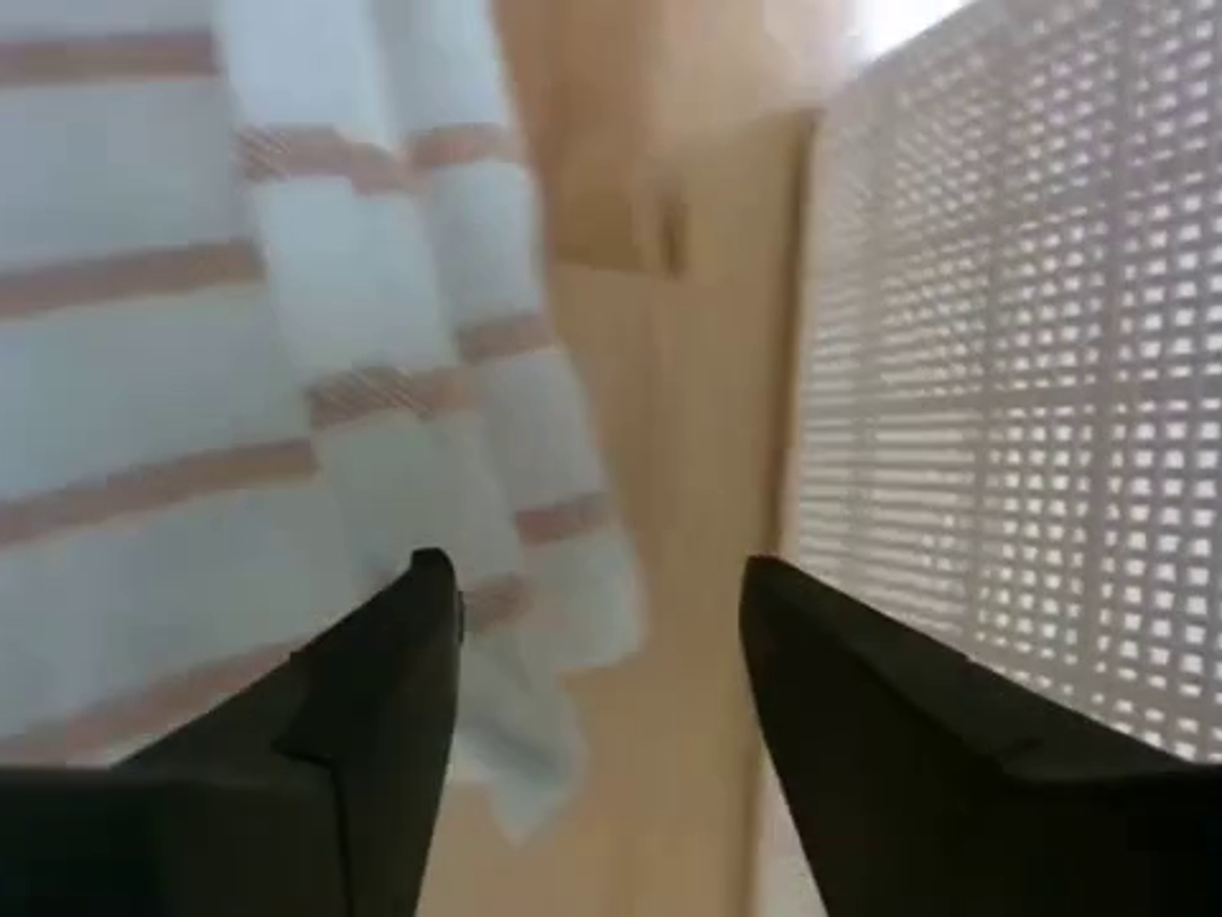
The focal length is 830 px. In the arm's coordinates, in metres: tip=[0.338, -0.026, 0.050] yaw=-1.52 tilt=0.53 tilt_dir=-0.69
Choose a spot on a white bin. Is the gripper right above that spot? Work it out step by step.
White bin: pixel (1065, 383)
Going straight down, the gripper lands at: (500, 558)
Offset right in the picture ≈ 0.061 m
Offset up in the picture ≈ 0.029 m
Picture right, in the arm's axes = (cos(yaw), sin(yaw)) = (cos(-1.52), sin(-1.52)) = (0.051, -0.999)
Picture up, in the arm's axes = (-sin(yaw), cos(yaw)) = (0.999, 0.051)
Move = offset right × picture right + offset up × picture up = 0.061 × (0.051, -0.999) + 0.029 × (0.999, 0.051) = (0.032, -0.059) m
Goal = tip + move = (0.338, -0.026) + (0.032, -0.059) = (0.370, -0.085) m
Distance to move = √(0.032² + (-0.059)²) = 0.067 m
Lined up (within 0.02 m)? 0.067 ≥ 0.02, so no
